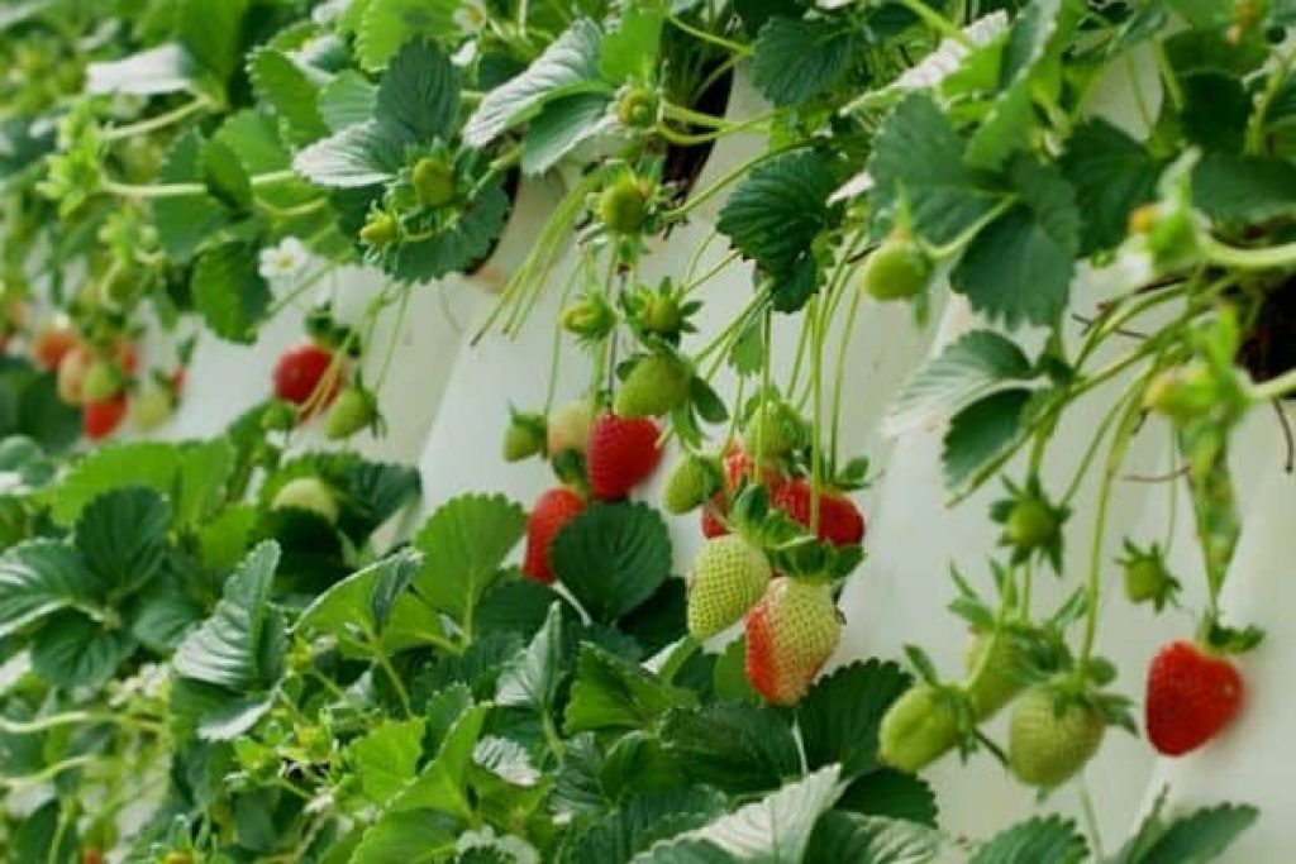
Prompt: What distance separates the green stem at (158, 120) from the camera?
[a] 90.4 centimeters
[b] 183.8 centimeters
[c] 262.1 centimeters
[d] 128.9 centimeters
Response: [b] 183.8 centimeters

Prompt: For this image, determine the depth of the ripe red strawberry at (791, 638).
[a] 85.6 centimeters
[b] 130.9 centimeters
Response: [b] 130.9 centimeters

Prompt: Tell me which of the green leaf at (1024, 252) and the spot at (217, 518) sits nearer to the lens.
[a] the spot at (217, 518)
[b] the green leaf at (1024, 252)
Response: [b] the green leaf at (1024, 252)

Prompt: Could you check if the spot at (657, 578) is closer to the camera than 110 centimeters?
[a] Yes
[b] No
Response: [b] No

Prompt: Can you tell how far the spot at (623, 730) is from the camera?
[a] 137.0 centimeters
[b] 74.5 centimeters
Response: [a] 137.0 centimeters

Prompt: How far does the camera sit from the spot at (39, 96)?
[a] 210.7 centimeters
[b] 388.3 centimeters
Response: [a] 210.7 centimeters

